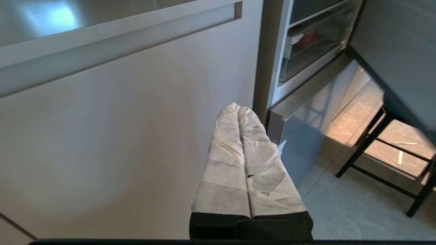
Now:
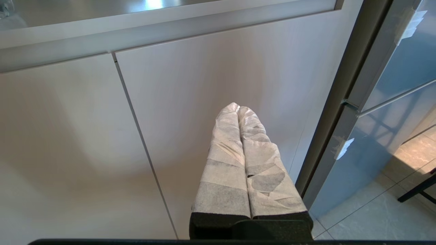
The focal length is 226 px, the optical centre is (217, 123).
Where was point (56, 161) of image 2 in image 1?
out of view
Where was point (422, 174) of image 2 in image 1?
[350, 147]
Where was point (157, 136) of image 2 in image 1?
[44, 205]
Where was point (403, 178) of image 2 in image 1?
[336, 154]
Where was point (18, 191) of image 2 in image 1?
out of view
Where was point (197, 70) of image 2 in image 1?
[75, 114]
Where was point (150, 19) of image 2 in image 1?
out of view
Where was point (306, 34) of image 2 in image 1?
[210, 47]
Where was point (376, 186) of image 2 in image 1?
[317, 168]
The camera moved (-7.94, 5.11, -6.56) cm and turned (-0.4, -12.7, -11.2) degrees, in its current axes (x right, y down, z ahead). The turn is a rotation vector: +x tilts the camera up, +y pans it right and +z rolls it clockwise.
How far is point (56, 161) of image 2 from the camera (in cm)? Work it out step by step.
Same point in image 1: out of view, so can't triangulate
Depth by eye ≈ 39.6 cm
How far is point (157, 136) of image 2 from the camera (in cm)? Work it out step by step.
Same point in image 1: (44, 205)
Lens distortion: small
Without the rotation = (44, 205) rotated by (0.4, 12.7, 11.2) degrees = (103, 167)
Shift in x = 103 - 157 = -54 px
Pixels from centre = 103 - 217 = -114 px
Depth = (focal length · move right - pixels from centre · move ahead) / shift = (226 · (-7.94) - (-114) · (-6.56)) / (-54) = (-1794.44 - 747.84) / (-54) = -2542.28 / (-54) = 47.1 cm
